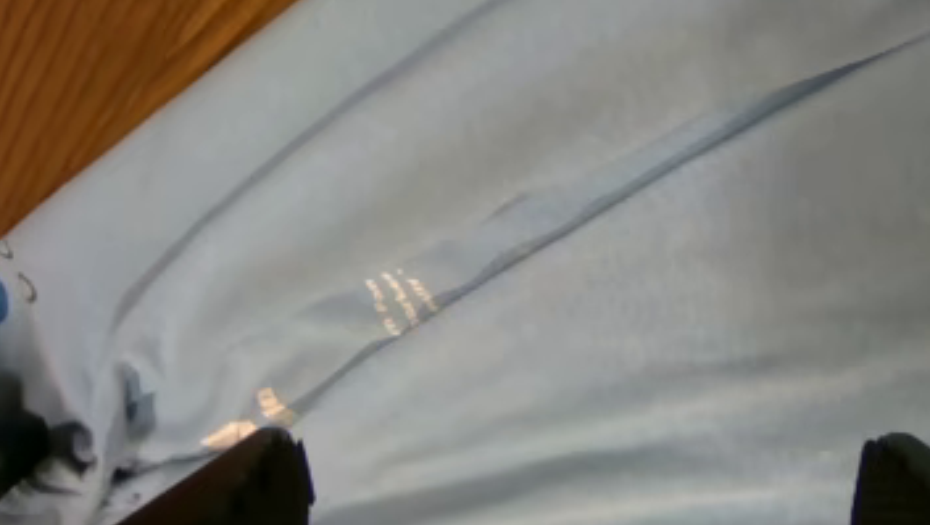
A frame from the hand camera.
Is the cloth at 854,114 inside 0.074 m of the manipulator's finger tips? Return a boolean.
False

